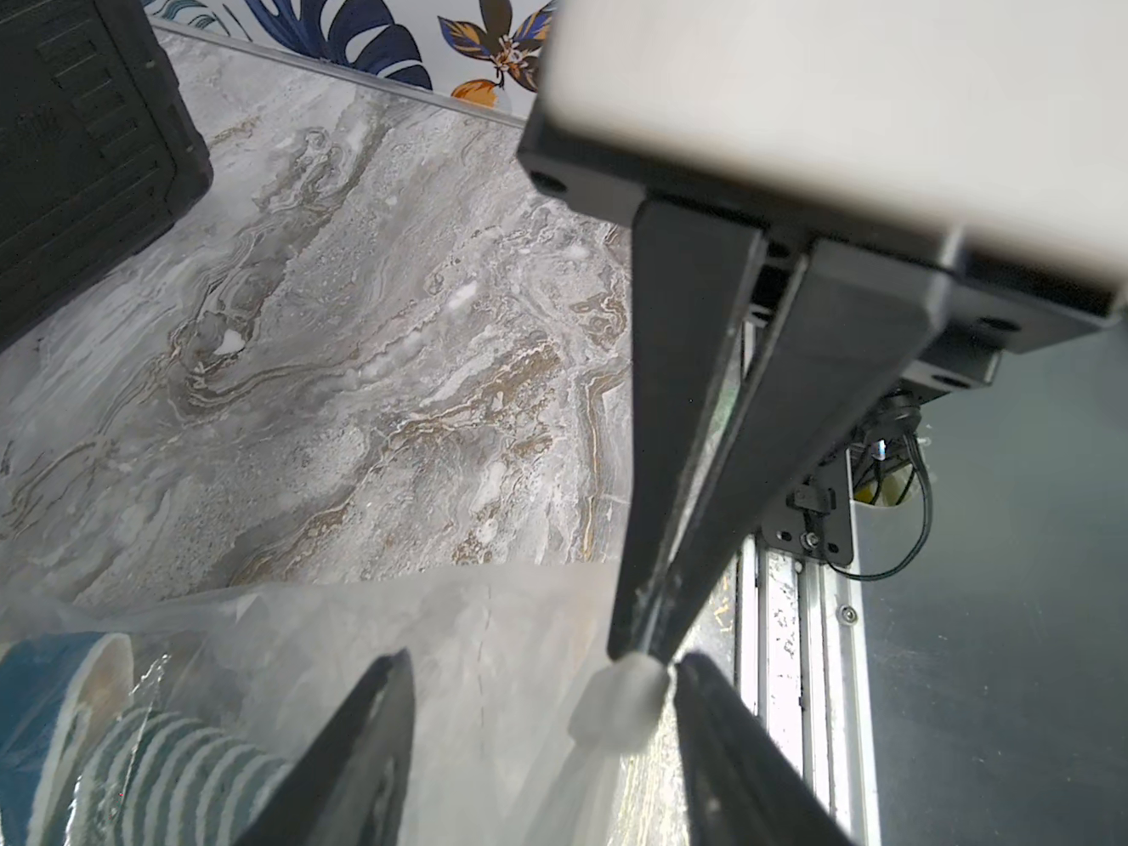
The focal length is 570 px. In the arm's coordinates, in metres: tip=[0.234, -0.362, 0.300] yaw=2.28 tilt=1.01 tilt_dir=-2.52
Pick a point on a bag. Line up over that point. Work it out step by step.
Bag: pixel (617, 702)
Where the gripper would land: (484, 721)
Error right in the picture ≈ 0.013 m
Error up in the picture ≈ 0.000 m
Picture right, in the arm's axes = (cos(yaw), sin(yaw)) = (cos(2.28), sin(2.28)) = (-0.651, 0.759)
Picture up, in the arm's axes = (-sin(yaw), cos(yaw)) = (-0.759, -0.651)
Move = error right * picture right + error up * picture up = 0.013 * (-0.651, 0.759) + 0.000 * (-0.759, -0.651) = (-0.008, 0.010) m
Goal = tip + move = (0.234, -0.362) + (-0.008, 0.010) = (0.226, -0.352) m
Distance to move = sqrt((-0.008)^2 + 0.010^2) = 0.013 m
Lined up before the move (within 0.02 m)? 0.013 < 0.02, so yes
